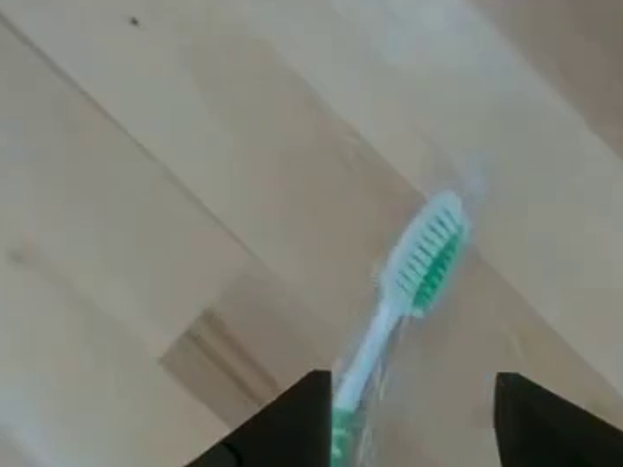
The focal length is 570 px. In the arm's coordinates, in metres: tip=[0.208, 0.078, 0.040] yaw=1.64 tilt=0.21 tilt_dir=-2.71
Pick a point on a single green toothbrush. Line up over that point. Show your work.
Single green toothbrush: pixel (416, 267)
Where the gripper would land: (411, 333)
Error right in the picture ≈ 0.001 m
Error up in the picture ≈ 0.019 m
Picture right, in the arm's axes = (cos(yaw), sin(yaw)) = (cos(1.64), sin(1.64)) = (-0.069, 0.998)
Picture up, in the arm's axes = (-sin(yaw), cos(yaw)) = (-0.998, -0.069)
Move = error right * picture right + error up * picture up = 0.001 * (-0.069, 0.998) + 0.019 * (-0.998, -0.069) = (-0.019, 0.000) m
Goal = tip + move = (0.208, 0.078) + (-0.019, 0.000) = (0.189, 0.078) m
Distance to move = sqrt((-0.019)^2 + 0.000^2) = 0.019 m
Lined up before the move (within 0.02 m)? 0.019 < 0.02, so yes
